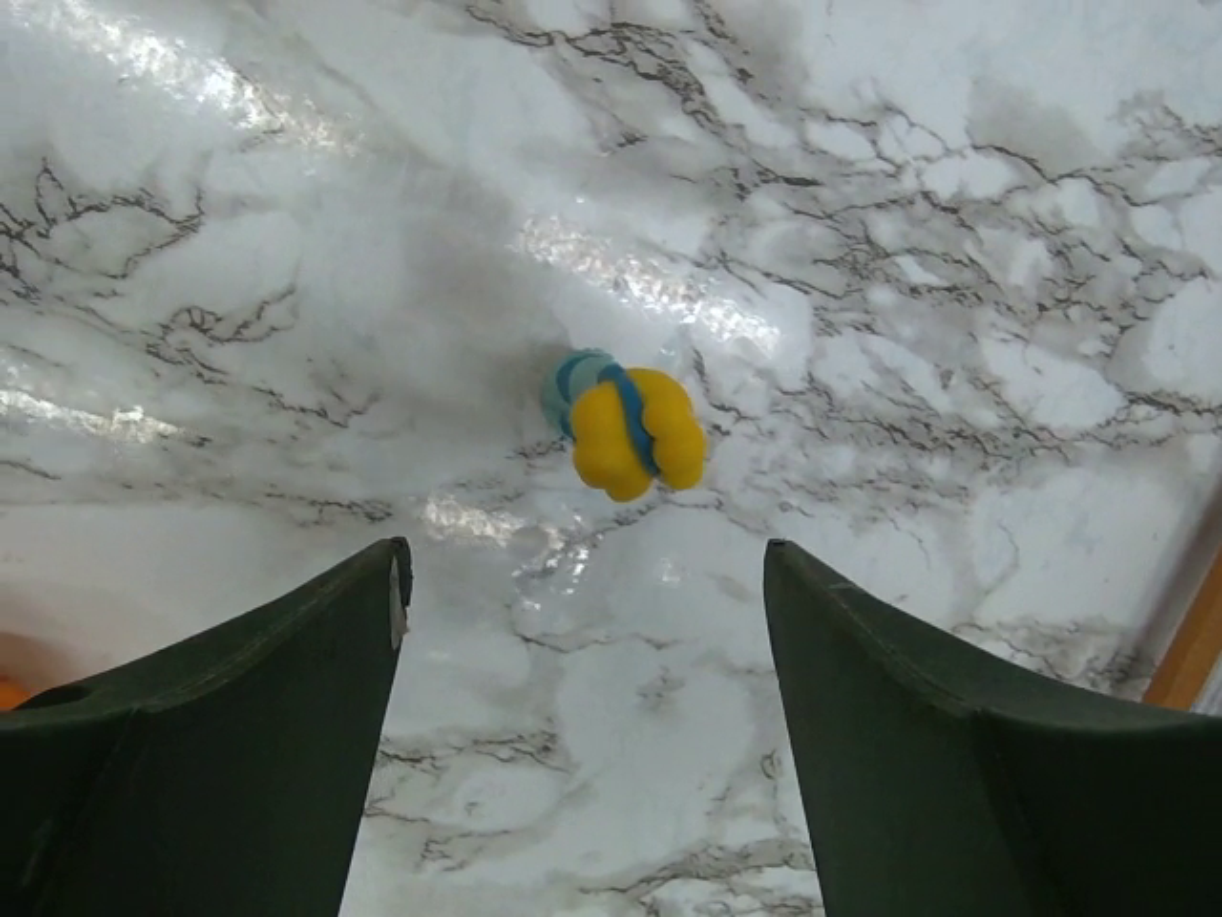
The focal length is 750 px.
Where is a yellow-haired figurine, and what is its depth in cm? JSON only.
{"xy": [634, 430], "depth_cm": 16.4}
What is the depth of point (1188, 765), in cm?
4.4
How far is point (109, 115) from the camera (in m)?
0.156
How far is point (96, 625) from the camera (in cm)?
18.5
